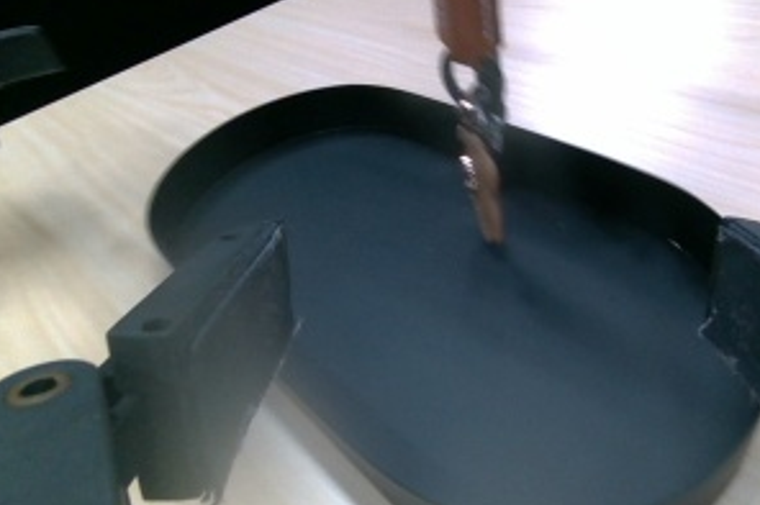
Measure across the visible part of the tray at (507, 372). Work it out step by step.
Actual size ≈ 26.6 cm
Edges: (149, 218), (756, 420)
Apparent size = √((756 − 149)² + (420 − 218)²) = 640 px
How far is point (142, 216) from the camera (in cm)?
31.1
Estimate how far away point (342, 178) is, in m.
0.31
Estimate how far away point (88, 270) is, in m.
0.28
